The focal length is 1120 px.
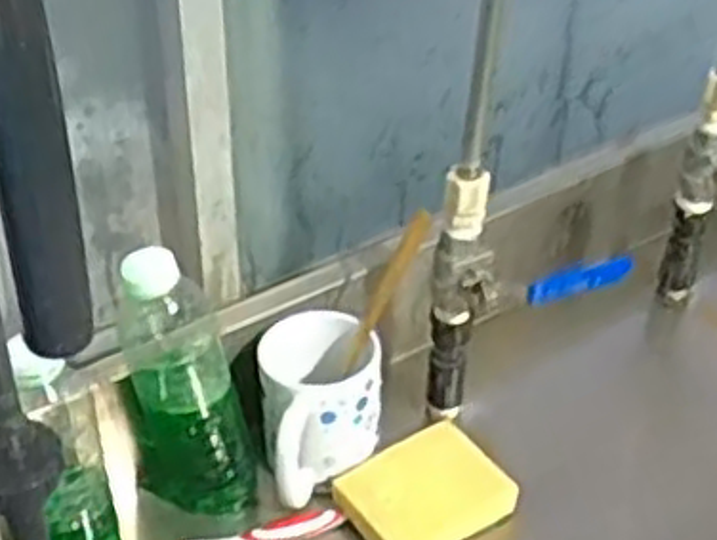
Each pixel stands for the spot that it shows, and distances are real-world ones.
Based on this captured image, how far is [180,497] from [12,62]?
0.529m

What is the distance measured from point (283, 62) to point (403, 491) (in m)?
0.308

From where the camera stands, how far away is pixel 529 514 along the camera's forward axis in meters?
0.827

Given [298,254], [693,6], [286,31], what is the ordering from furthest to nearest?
[693,6], [298,254], [286,31]

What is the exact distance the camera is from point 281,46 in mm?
782

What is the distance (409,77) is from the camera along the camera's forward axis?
866mm

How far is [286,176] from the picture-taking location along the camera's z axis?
841mm

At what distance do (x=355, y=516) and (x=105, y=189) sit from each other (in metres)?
0.291

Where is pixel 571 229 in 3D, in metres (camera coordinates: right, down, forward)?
(0.176, -0.033, 0.934)

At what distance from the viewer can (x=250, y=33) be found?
0.775 m

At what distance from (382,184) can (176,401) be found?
285 mm

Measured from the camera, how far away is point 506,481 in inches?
29.22

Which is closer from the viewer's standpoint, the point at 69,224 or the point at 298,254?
the point at 69,224

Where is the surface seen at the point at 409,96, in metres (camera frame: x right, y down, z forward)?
(0.039, -0.134, 0.873)

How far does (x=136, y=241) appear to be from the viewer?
2.737 feet

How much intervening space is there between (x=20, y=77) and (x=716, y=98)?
2.175 feet

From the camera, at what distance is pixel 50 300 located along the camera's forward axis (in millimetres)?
300

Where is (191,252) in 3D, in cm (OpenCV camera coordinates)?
(-12.3, -1.2, 82.3)

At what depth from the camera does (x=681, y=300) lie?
94.5 centimetres

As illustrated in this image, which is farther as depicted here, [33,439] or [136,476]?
[136,476]

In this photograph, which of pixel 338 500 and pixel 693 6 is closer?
pixel 338 500

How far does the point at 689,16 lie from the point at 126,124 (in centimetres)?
54.2

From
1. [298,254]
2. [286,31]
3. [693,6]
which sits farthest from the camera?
[693,6]
